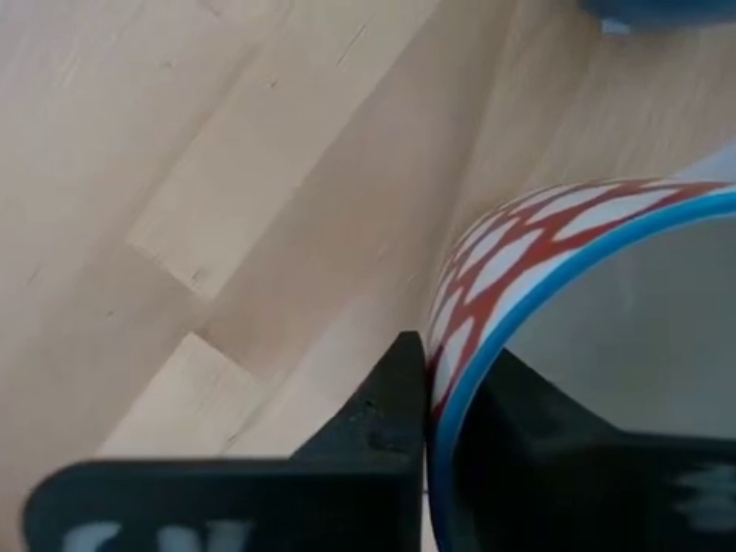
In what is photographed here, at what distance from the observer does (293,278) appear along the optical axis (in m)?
0.22

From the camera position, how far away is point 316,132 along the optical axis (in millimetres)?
210

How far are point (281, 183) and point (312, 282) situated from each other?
45mm

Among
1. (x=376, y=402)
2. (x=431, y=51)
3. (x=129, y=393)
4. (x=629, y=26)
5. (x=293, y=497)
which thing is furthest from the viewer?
(x=129, y=393)

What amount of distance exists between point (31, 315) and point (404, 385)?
215 millimetres

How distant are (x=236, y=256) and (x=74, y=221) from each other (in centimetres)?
7.2

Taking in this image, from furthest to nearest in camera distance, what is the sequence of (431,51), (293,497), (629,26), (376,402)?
(431,51) → (629,26) → (376,402) → (293,497)

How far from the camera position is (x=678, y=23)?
6.47 inches

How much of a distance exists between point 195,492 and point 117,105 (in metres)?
0.22

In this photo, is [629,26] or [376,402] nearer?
[376,402]

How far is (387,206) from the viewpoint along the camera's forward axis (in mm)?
216

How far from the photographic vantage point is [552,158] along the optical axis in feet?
0.56

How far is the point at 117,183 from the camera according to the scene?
0.21 metres

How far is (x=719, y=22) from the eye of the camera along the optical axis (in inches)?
6.38

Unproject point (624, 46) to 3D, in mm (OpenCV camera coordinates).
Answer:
(88, -78, 167)

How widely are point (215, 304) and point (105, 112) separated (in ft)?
0.30

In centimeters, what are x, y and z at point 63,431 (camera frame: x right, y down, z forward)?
(-14.3, 7.3, 23.2)

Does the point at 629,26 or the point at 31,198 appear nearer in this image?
the point at 629,26

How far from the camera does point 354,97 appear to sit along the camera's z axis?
8.20 inches

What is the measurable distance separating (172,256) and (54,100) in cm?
8.0

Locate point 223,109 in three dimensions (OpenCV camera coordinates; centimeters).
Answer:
(-6.1, -7.0, 20.9)

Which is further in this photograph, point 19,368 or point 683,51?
point 19,368

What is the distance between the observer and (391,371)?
8.2 cm
